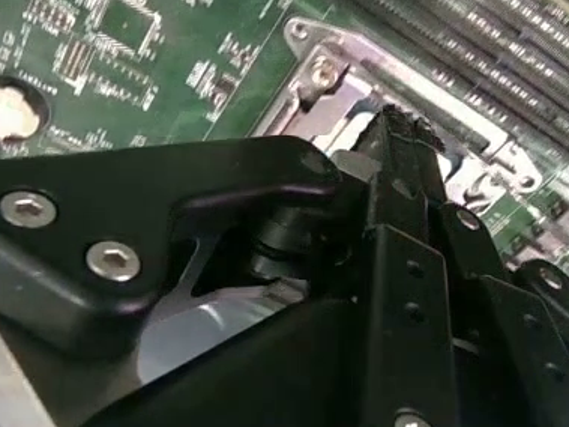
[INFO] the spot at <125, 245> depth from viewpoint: 7.7 cm
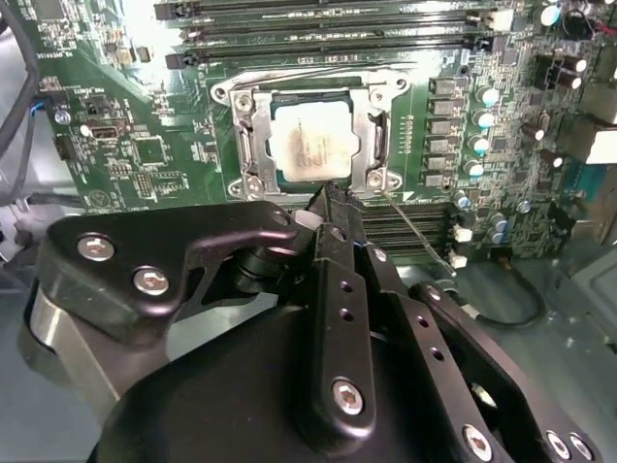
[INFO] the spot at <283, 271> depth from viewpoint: 11.1 cm
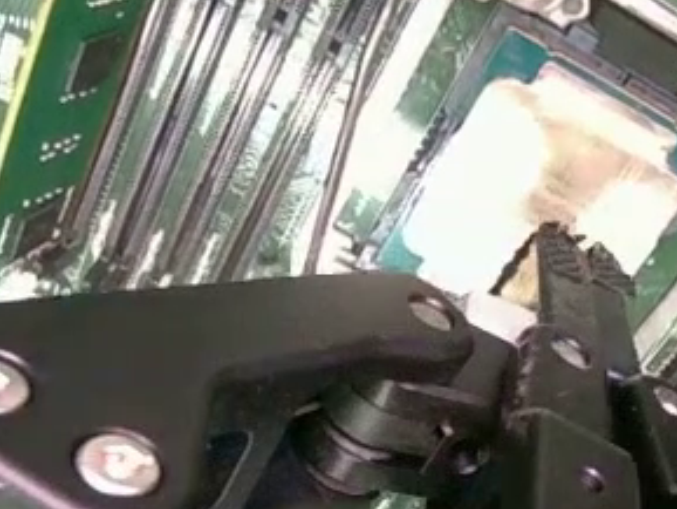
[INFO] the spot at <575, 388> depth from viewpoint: 11.3 cm
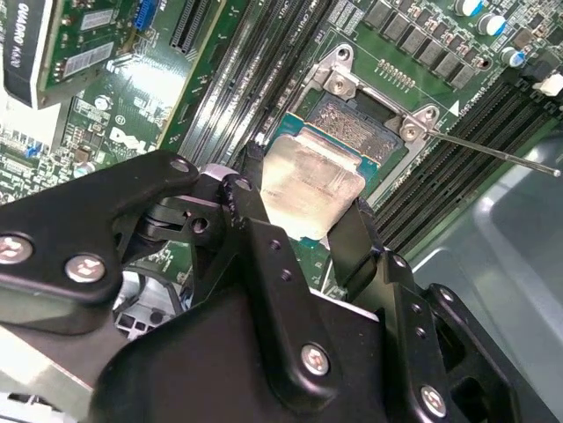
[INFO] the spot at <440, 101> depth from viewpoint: 17.7 cm
